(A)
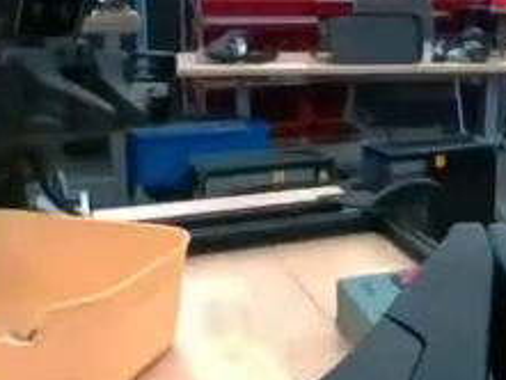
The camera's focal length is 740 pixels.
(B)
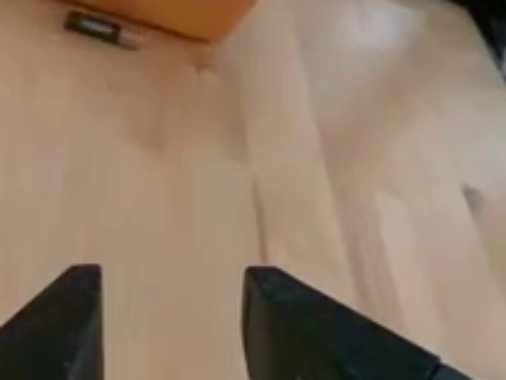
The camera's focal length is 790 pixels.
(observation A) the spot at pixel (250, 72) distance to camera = 9.7 ft
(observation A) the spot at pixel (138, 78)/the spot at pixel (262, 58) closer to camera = the spot at pixel (138, 78)
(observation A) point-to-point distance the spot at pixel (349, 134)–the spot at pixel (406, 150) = 3.2 ft
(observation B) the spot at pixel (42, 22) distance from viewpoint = 1.3 ft
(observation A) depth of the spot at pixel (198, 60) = 10.6 ft
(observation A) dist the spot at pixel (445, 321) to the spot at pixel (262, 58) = 10.7 ft
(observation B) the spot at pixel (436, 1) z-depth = 2.3 ft
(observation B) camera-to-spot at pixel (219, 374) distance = 1.0 ft
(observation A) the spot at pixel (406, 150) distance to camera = 8.4 ft
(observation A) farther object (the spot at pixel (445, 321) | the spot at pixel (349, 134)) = the spot at pixel (349, 134)
